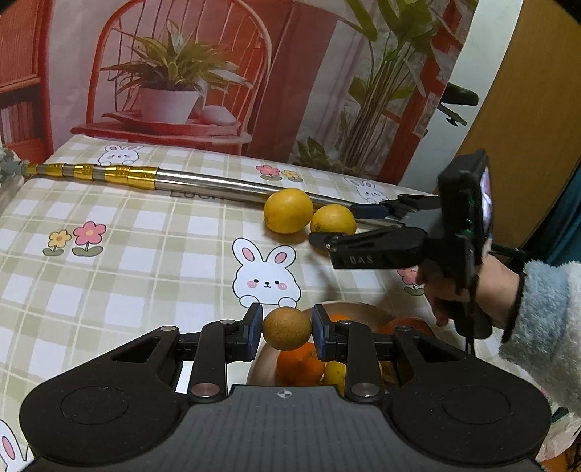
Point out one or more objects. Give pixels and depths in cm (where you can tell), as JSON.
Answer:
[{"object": "wooden bowl", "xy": [357, 311], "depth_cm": 25.4}, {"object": "fluffy pale blue sleeve", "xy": [544, 320]}, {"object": "yellow fruit", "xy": [334, 372], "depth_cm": 18.2}, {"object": "printed rabbit", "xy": [266, 276], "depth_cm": 28.6}, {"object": "small brown fruit", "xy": [286, 329], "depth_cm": 13.9}]

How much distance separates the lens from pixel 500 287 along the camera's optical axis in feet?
0.601

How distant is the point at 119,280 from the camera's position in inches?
8.88

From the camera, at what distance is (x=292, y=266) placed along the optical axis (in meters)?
0.307

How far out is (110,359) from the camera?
6.8cm

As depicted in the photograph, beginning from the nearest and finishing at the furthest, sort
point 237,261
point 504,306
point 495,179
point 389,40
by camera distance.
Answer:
point 504,306, point 237,261, point 389,40, point 495,179

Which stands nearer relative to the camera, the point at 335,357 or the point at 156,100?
the point at 335,357

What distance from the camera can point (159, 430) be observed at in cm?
4.3

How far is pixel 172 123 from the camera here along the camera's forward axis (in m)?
0.551

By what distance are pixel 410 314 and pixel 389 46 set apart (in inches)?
24.51

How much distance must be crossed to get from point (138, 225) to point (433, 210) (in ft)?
1.055

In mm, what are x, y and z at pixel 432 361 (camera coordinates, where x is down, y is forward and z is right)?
(40, 78, 51)

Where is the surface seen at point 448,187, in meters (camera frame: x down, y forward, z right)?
(-0.041, 0.162, 0.114)

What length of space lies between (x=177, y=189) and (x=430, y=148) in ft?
3.482

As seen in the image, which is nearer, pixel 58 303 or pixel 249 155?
pixel 58 303

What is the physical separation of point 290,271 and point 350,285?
7.4 cm

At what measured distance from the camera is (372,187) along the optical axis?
0.528 meters

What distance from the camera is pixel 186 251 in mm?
278
